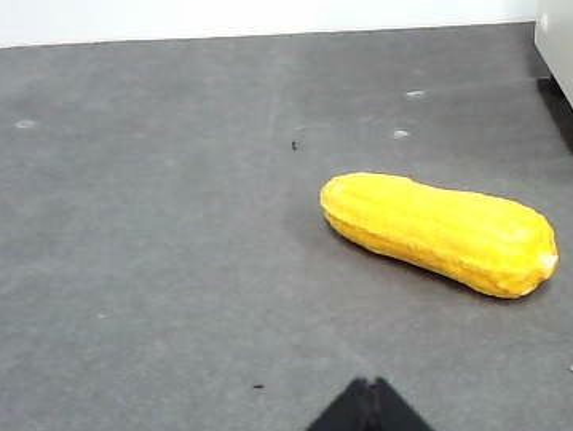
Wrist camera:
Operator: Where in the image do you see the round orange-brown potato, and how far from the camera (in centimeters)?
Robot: I can't tell, because I don't see any round orange-brown potato.
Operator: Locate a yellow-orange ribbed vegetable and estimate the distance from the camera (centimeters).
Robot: (439,235), 33.7 cm
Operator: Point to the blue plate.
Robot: I can't tell, because I don't see any blue plate.
